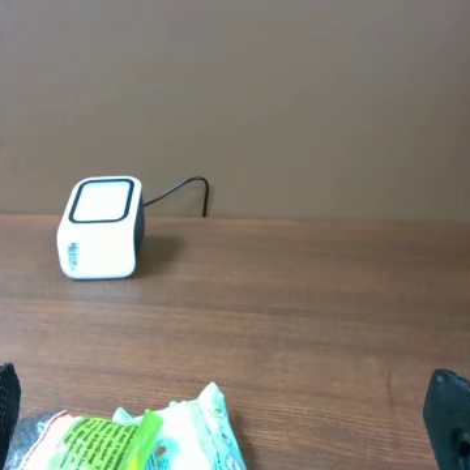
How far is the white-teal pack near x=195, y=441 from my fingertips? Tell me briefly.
The distance from the fingertips to the white-teal pack near x=195, y=441 is 7.3 inches.

